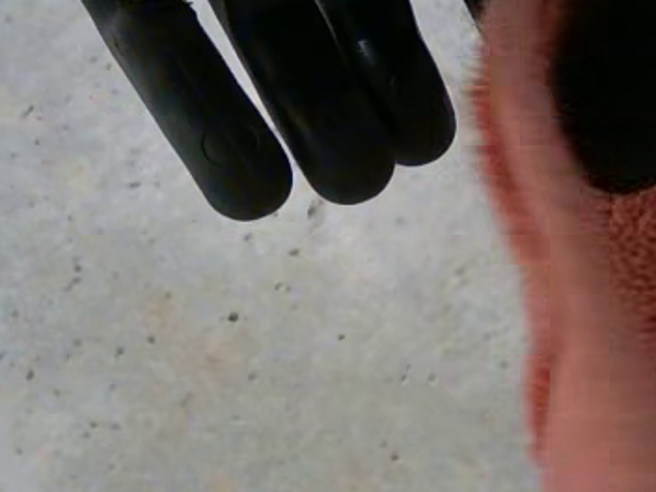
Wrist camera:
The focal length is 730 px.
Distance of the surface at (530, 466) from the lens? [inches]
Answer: 17.8 inches
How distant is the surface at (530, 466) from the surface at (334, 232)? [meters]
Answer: 0.227 meters
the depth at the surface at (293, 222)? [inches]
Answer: 23.4 inches
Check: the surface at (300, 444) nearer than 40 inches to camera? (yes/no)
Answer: yes
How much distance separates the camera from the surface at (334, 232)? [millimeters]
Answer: 573 millimeters
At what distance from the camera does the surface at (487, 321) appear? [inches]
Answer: 19.8 inches
